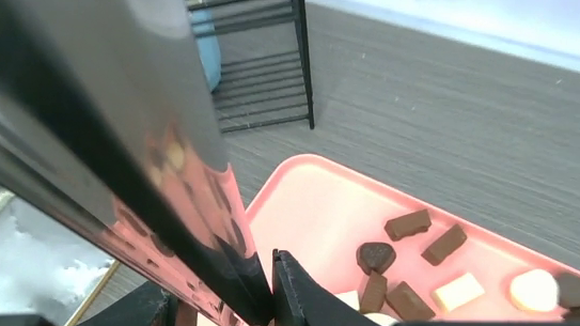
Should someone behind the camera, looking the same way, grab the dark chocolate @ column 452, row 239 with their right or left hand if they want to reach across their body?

Left.

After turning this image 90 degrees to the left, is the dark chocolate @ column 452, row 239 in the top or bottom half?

Top.

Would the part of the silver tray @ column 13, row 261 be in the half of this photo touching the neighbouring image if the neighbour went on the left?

Yes.

